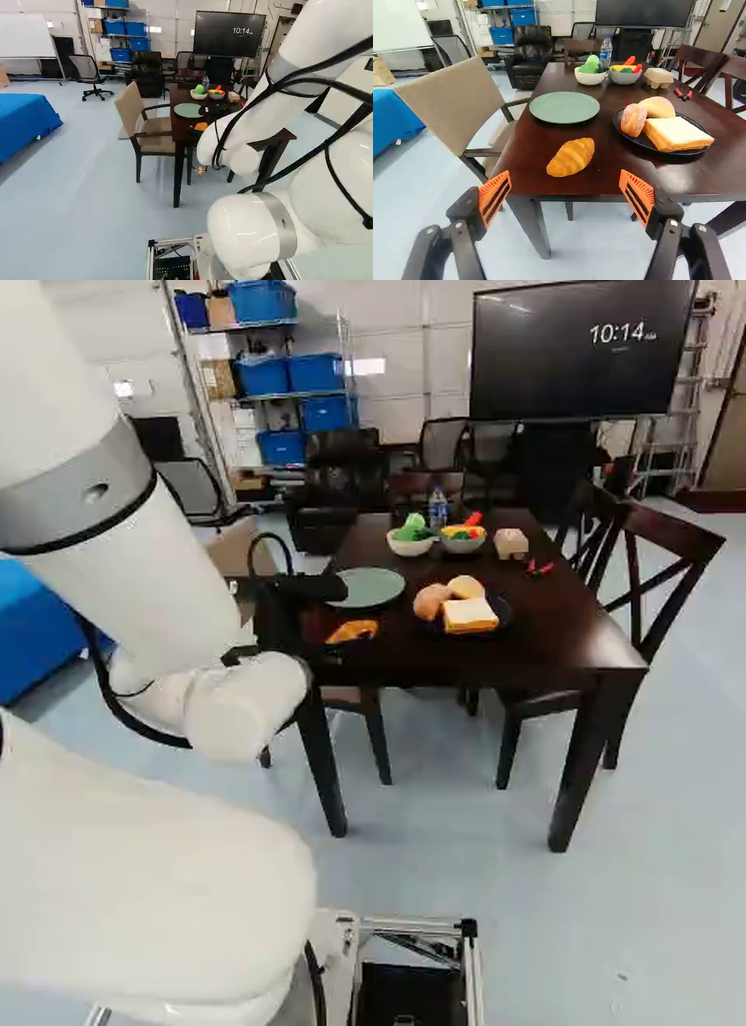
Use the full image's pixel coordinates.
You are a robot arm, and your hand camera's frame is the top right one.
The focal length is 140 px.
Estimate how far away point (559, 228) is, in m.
0.864
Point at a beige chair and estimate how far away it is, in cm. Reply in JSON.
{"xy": [460, 99], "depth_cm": 54.5}
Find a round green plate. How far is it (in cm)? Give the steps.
Location: (564, 107)
Edge pixels: (528, 107), (599, 107)
Span in pixels = 599 - 528 = 71 px
Physical span ≈ 25.4 cm
Depth = focal length · physical span / span in pixels = 140 · 25.4 / 71 = 50.1 cm
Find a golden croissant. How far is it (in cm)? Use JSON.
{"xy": [571, 158], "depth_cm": 28.6}
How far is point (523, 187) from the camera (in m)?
0.277
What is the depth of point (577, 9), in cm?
297.8
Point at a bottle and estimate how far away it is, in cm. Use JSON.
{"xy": [605, 52], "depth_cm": 75.8}
